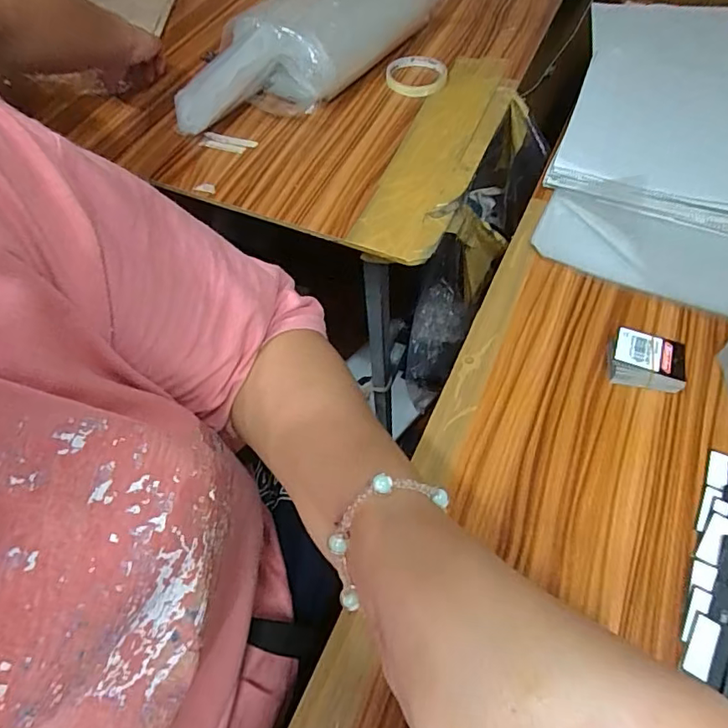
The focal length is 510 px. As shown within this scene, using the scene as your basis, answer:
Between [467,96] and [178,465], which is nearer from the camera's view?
[178,465]

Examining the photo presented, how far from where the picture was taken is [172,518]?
0.755 feet

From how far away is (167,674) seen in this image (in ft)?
0.806

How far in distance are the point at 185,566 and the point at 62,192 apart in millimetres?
169

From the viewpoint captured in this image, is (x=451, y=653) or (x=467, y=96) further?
(x=467, y=96)

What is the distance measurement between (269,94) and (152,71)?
0.643ft

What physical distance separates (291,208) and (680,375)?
409mm

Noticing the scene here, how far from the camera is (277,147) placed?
615mm

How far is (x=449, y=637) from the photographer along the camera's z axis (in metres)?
0.128

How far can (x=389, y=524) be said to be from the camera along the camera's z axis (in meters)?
0.163

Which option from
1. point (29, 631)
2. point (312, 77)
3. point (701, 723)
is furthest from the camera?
point (312, 77)

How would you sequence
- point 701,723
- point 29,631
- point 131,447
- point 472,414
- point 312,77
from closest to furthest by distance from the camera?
point 701,723 → point 29,631 → point 131,447 → point 472,414 → point 312,77

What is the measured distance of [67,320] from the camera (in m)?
0.188

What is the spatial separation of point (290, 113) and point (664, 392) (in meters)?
0.542

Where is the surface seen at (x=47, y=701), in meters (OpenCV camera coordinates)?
(-0.111, 0.116, 0.186)

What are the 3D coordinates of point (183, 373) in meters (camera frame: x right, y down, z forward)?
(-0.094, 0.004, 0.261)

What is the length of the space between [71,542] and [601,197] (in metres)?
0.560

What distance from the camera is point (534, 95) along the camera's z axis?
3.872 ft

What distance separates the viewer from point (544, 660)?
124 mm

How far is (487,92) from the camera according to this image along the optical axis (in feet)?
2.177

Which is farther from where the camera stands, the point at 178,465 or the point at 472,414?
the point at 472,414

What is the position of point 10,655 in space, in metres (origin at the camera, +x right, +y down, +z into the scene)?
(-0.116, 0.094, 0.172)

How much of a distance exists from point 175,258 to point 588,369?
0.353 m
